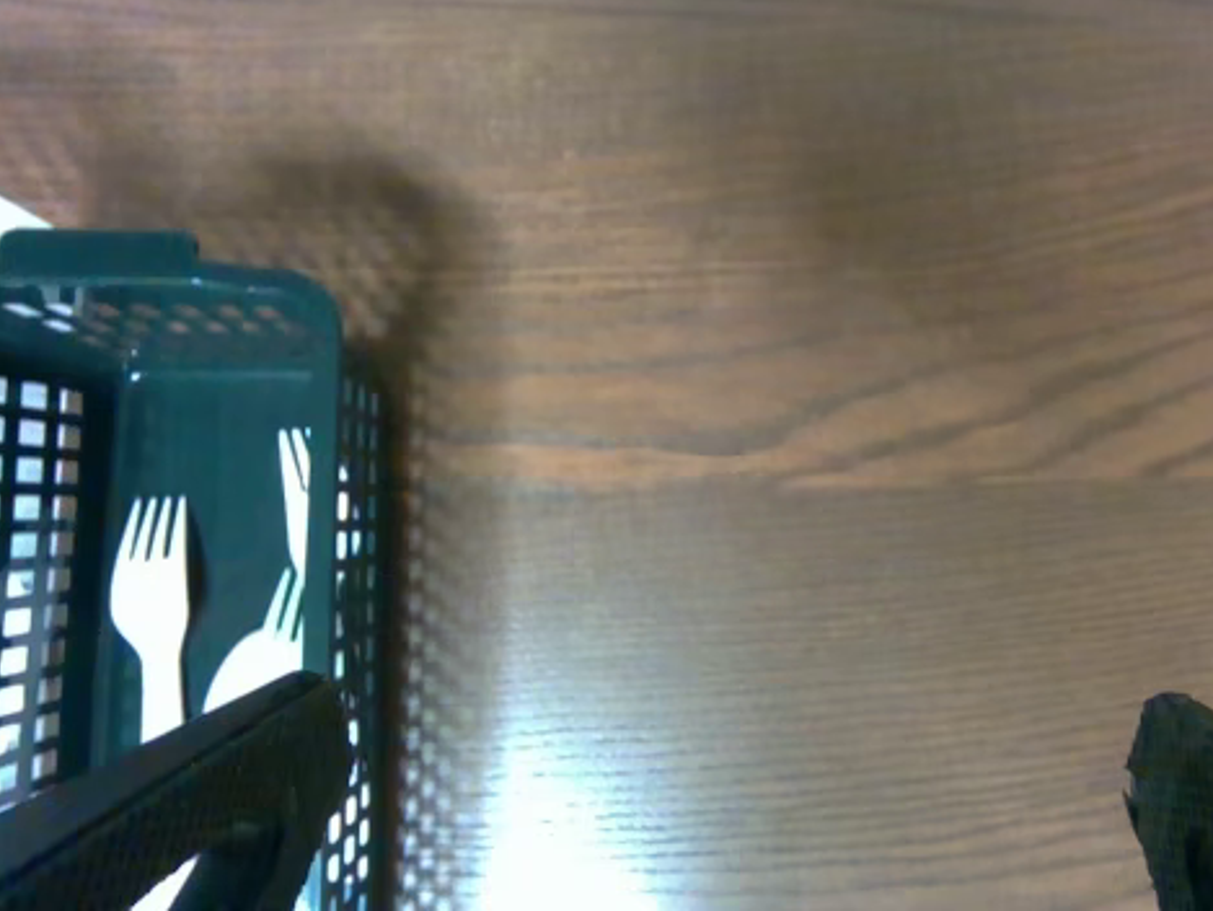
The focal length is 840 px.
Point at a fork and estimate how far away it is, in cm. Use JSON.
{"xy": [151, 565], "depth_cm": 29.9}
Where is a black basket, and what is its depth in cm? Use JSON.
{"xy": [122, 363], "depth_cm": 30.1}
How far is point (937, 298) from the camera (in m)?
0.334
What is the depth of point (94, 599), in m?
0.298
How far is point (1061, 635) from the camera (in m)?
0.325
